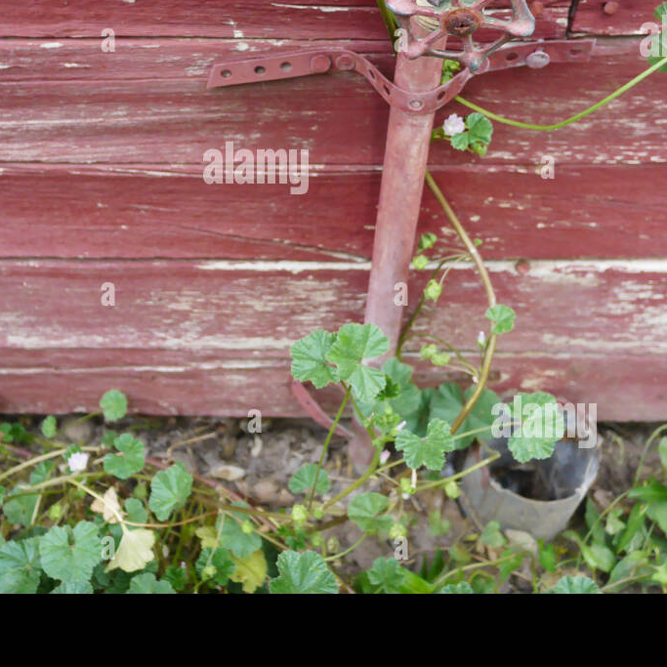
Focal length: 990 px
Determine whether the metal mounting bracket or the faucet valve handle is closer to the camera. The faucet valve handle
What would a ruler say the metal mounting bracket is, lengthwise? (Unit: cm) 22.5 centimetres
